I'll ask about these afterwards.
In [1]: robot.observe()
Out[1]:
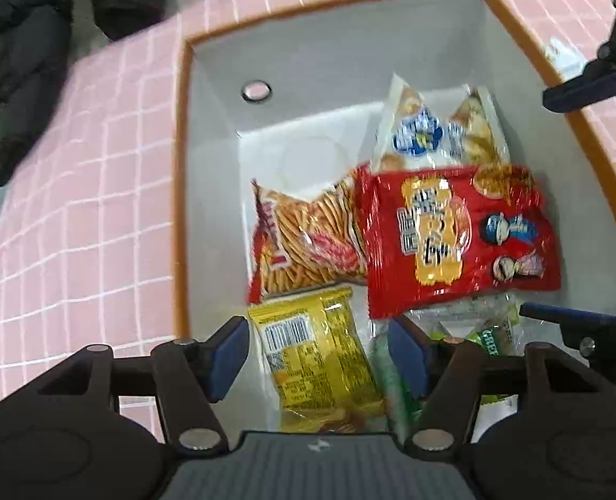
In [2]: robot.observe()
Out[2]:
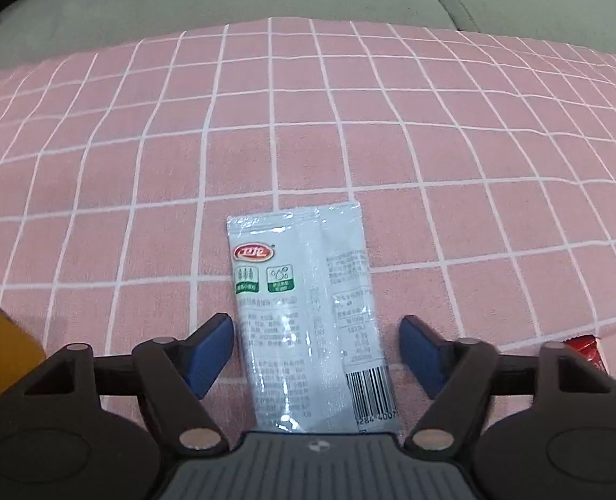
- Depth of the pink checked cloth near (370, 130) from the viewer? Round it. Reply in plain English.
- 23cm, roughly.
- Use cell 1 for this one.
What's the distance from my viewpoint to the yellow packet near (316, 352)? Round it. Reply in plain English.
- About 24cm from the camera.
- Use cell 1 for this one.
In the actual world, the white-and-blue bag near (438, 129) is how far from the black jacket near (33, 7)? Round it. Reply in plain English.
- roughly 54cm
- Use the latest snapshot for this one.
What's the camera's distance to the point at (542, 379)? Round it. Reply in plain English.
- Roughly 7cm from the viewpoint.
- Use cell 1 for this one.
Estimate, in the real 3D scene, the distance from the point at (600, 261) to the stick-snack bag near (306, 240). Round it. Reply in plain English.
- 17cm or so.
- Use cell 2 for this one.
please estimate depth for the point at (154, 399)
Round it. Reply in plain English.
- The point at (154, 399) sits about 7cm away.
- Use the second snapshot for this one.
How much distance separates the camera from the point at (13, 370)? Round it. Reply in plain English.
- Close to 12cm.
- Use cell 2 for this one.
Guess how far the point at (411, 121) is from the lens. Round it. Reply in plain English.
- 23cm, roughly.
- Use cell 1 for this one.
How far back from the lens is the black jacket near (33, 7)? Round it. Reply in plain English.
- Approximately 37cm.
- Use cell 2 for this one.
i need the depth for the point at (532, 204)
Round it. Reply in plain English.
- It's roughly 20cm from the lens.
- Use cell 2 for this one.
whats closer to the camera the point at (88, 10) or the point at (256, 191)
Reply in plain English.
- Pretty sure it's the point at (256, 191).
